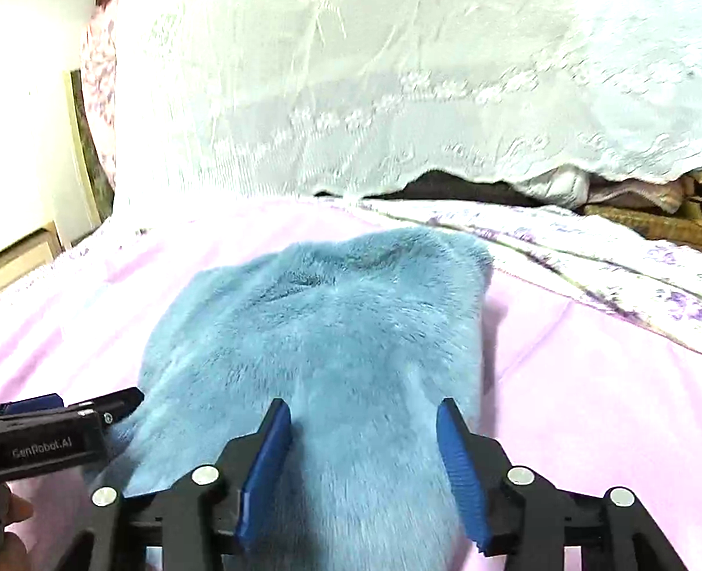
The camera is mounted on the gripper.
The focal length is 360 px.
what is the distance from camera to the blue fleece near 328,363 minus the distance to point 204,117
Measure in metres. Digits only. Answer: -0.578
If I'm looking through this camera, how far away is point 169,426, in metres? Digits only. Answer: 0.134
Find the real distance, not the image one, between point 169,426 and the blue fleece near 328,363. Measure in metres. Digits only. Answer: 0.077
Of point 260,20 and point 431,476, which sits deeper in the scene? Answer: point 260,20
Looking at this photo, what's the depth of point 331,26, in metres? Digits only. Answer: 0.527
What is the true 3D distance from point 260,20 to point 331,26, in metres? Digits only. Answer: 0.171
